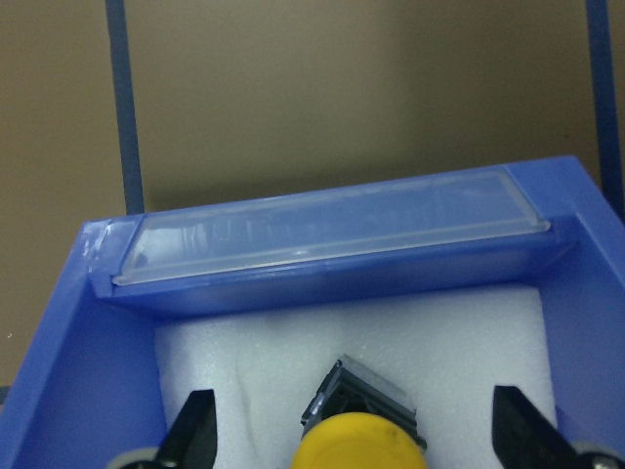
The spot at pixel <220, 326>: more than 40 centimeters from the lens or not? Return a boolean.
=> false
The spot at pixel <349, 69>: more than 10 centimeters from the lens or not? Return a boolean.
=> true
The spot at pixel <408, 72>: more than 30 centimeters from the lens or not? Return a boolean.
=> false
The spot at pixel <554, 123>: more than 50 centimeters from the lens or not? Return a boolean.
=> false
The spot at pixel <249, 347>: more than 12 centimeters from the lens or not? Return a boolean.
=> true
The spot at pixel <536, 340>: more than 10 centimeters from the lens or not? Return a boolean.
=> true
